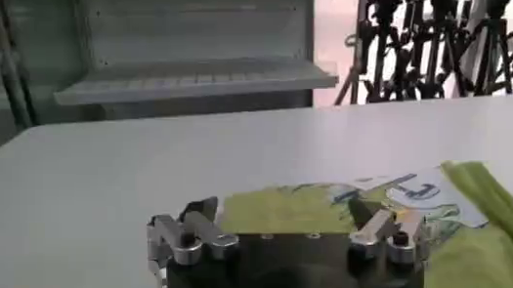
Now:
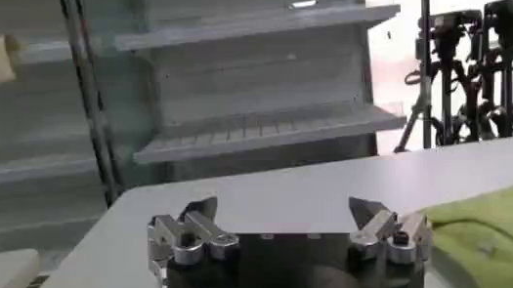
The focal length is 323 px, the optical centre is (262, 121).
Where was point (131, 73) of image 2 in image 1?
[54, 4]
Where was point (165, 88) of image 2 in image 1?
[97, 25]
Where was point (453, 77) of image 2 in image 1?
[388, 43]
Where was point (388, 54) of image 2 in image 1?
[330, 13]
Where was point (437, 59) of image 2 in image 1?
[376, 23]
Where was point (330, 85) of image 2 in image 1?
[273, 39]
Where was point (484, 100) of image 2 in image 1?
[412, 67]
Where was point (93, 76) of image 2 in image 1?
[0, 1]
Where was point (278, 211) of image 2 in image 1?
[185, 155]
